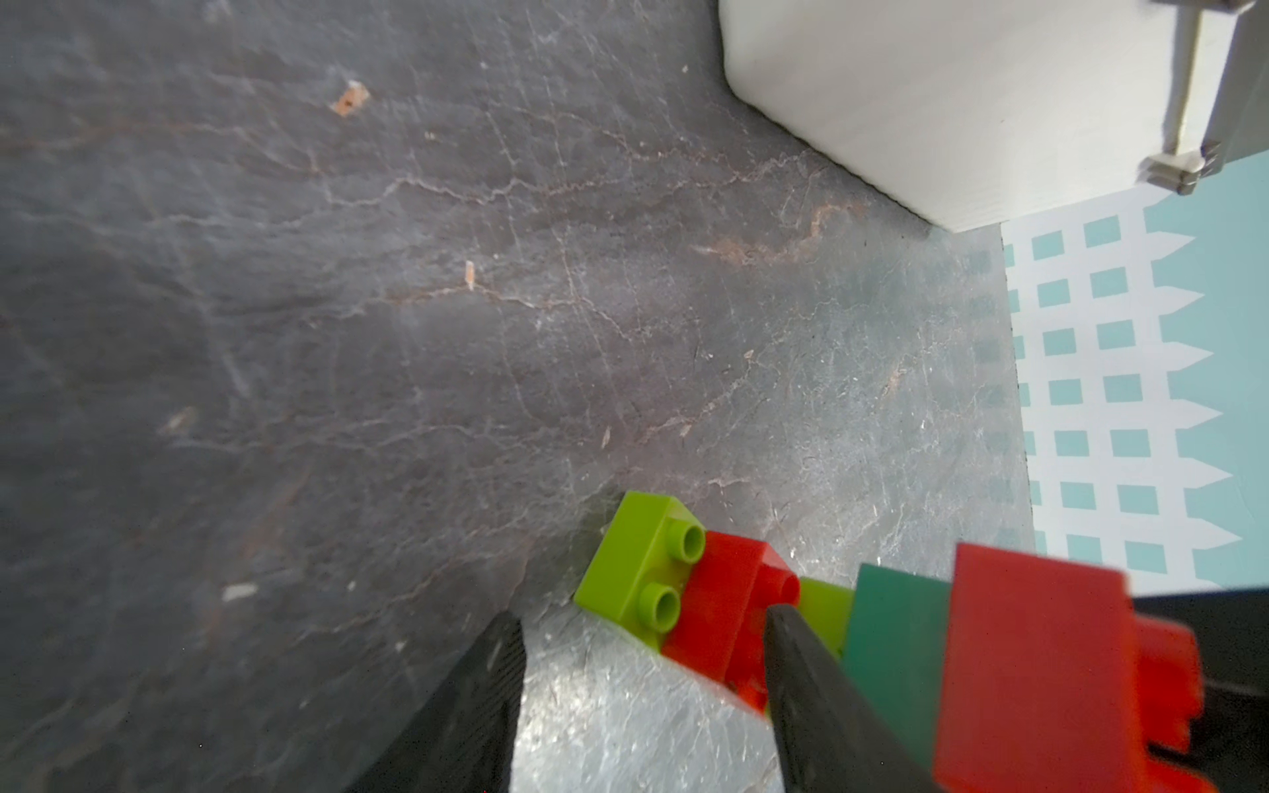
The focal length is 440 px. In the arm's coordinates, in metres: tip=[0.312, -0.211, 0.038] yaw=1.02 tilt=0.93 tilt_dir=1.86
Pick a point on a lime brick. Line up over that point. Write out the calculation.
Lime brick: pixel (650, 552)
Where the gripper would land: (601, 621)
Offset right in the image ≈ 0.010 m
Offset up in the image ≈ 0.014 m
Image right, in the arm's axes = (cos(yaw), sin(yaw)) = (cos(1.02), sin(1.02)) = (0.523, 0.852)
Image up, in the arm's axes = (-sin(yaw), cos(yaw)) = (-0.852, 0.523)
Move = offset right × image right + offset up × image up = 0.010 × (0.523, 0.852) + 0.014 × (-0.852, 0.523) = (-0.007, 0.016) m
New position = tip + move = (0.312, -0.211) + (-0.007, 0.016) = (0.305, -0.195) m
Length of the move = √((-0.007)² + 0.016²) = 0.017 m
Lined up to begin with (within 0.02 m)? 0.017 < 0.02, so yes
